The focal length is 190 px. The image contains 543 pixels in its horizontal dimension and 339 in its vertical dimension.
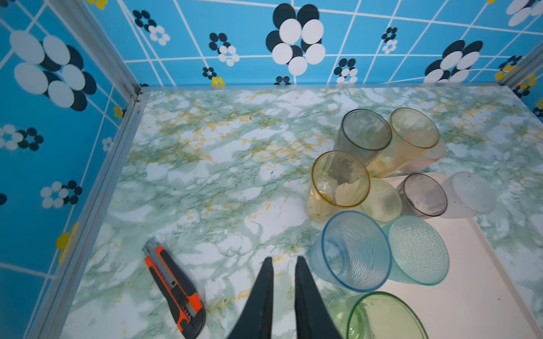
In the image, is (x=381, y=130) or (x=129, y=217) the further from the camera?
(x=129, y=217)

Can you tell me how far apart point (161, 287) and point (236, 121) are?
34.2 centimetres

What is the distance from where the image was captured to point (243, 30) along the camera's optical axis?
464mm

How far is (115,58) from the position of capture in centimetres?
47.2

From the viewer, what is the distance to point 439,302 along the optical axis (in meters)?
0.318

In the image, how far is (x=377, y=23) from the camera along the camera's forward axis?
48.2cm

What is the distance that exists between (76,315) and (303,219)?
14.93 inches

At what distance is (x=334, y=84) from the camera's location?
0.599 meters

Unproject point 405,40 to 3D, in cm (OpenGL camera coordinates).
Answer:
(33.5, 30.0, -52.5)

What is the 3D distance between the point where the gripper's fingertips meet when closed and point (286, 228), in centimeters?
28.2

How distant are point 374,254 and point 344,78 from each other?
1.642 ft

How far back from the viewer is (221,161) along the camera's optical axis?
0.428 meters

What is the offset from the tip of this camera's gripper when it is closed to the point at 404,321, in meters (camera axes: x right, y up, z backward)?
(0.129, -0.114, -0.108)

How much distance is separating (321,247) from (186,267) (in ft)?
0.813

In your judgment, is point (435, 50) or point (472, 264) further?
point (435, 50)

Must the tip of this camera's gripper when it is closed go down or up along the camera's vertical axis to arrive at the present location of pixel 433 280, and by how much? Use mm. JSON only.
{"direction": "down", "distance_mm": 91}

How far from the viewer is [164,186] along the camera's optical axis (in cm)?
39.2

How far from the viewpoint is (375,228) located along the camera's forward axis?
0.788 ft

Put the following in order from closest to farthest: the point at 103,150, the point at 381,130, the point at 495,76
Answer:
the point at 381,130 < the point at 103,150 < the point at 495,76

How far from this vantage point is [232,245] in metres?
0.346

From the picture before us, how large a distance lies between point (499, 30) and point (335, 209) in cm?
71.7

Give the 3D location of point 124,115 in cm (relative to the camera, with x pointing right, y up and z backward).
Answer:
(-44.6, 10.8, -52.9)

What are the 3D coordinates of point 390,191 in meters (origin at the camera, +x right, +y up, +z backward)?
(0.183, -0.056, -0.325)

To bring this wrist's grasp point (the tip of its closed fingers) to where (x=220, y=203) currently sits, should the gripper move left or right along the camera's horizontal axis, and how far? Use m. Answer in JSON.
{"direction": "left", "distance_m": 0.125}

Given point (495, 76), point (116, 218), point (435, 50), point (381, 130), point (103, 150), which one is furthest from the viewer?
point (495, 76)

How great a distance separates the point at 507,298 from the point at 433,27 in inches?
22.76

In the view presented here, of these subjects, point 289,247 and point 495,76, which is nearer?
point 289,247
